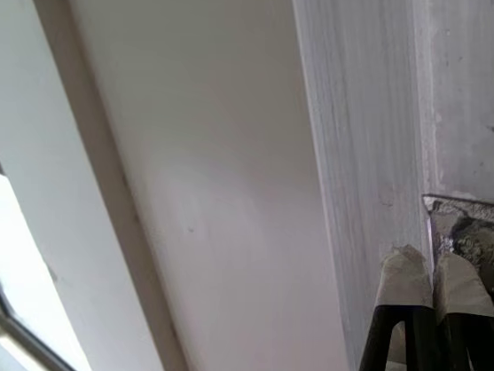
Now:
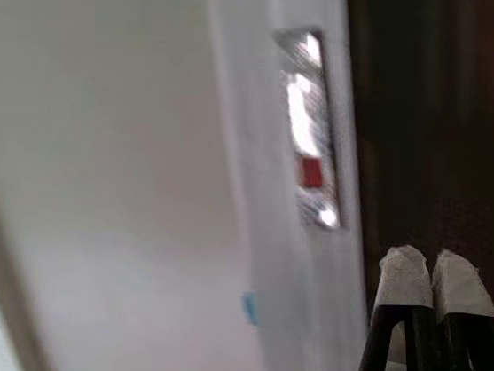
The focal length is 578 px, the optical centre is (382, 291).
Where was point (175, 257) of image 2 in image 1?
[307, 284]
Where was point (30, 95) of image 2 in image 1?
[161, 89]
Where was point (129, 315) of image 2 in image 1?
[261, 331]
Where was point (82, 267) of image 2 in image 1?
[215, 274]
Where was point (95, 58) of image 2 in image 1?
[223, 51]
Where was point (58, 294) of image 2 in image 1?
[194, 294]
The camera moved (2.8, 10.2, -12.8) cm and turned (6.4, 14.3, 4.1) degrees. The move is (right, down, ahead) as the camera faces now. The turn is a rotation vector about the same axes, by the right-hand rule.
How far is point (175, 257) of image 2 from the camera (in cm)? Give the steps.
Match in image 1: (307, 284)
Lens distortion: small
With the camera's turn undone = (307, 284) rotated by (-6.4, -14.3, -4.1) degrees = (153, 362)
Disparity in y = 362 - 257 = 105 px
Pixels from centre = 362 - 291 = 71 px
Depth = (focal length · move down - pixels from centre · move ahead) / disparity = (578 · 10.2 - 71 · (-12.8)) / 105 = (5895.6 - (-908.8)) / 105 = 6804.4 / 105 = 64.8 cm
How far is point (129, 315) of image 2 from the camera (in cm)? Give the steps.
Match in image 1: (261, 331)
Lens distortion: small
With the camera's turn undone = (261, 331) rotated by (-6.4, -14.3, -4.1) degrees = (101, 419)
Disparity in y = 419 - 315 = 104 px
Pixels from centre = 419 - 291 = 128 px
Depth = (focal length · move down - pixels from centre · move ahead) / disparity = (578 · 10.2 - 128 · (-12.8)) / 104 = (5895.6 - (-1638.4)) / 104 = 7534 / 104 = 72.4 cm
